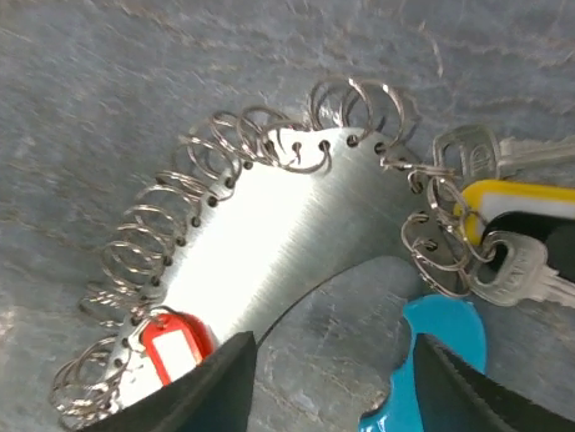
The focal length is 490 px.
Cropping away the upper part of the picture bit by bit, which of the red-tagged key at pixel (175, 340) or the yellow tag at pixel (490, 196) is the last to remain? The red-tagged key.
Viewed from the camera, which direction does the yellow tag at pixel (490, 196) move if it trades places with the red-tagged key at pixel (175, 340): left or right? Left.
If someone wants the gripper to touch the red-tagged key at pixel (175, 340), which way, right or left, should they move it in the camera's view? Left.
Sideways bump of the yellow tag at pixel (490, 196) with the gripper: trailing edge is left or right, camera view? Left.
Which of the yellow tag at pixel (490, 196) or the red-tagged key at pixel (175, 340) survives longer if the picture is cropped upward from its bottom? The yellow tag.
